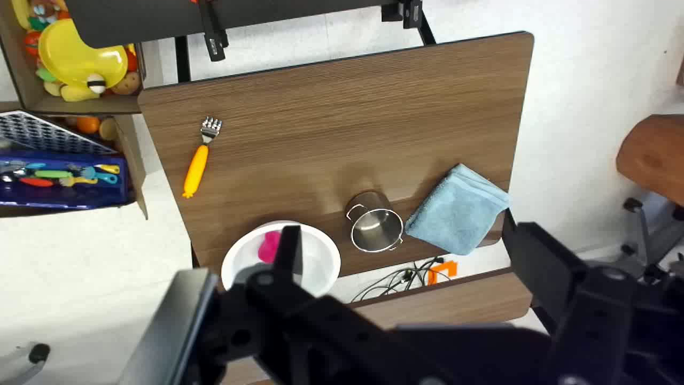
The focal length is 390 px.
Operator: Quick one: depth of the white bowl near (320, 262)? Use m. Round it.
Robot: The depth is 0.77 m.
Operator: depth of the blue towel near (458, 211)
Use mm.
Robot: 809 mm from the camera.
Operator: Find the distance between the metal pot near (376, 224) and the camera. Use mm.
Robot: I'd say 774 mm.
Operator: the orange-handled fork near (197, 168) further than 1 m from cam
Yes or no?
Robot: No
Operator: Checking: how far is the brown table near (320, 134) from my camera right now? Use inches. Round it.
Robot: About 27 in.
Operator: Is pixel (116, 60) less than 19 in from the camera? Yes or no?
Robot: No
